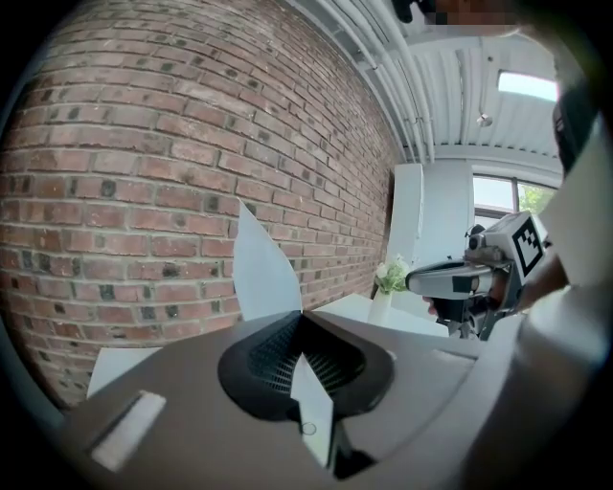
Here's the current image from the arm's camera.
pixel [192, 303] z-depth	316 mm.
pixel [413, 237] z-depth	1116 mm.
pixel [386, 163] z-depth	1204 mm.
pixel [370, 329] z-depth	69 mm.
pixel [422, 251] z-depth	1774 mm.
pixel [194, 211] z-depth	299 mm.
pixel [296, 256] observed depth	560 mm.
